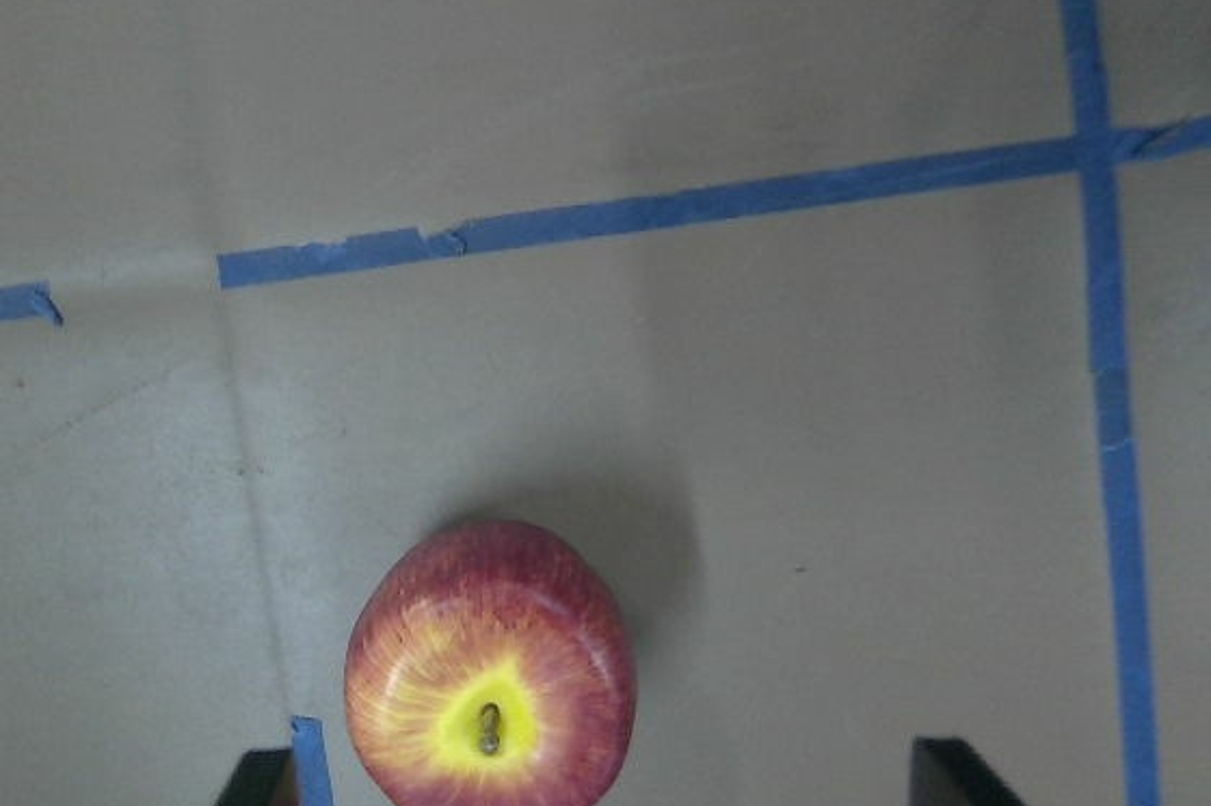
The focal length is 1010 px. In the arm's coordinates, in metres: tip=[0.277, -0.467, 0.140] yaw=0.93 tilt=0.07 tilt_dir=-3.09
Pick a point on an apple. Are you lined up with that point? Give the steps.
Apple: at (487, 657)
Where the gripper would land: (588, 618)
Offset right in the picture ≈ -0.025 m
Offset up in the picture ≈ -0.007 m
Picture right, in the arm's axes = (cos(yaw), sin(yaw)) = (cos(0.93), sin(0.93)) = (0.598, 0.802)
Picture up, in the arm's axes = (-sin(yaw), cos(yaw)) = (-0.802, 0.598)
Move = offset right · picture right + offset up · picture up = -0.025 · (0.598, 0.802) + (-0.007) · (-0.802, 0.598) = (-0.009, -0.024) m
Goal = tip + move = (0.277, -0.467) + (-0.009, -0.024) = (0.268, -0.491) m
Distance to move = √((-0.009)² + (-0.024)²) = 0.026 m
Lined up (within 0.02 m)? 0.026 ≥ 0.02, so no
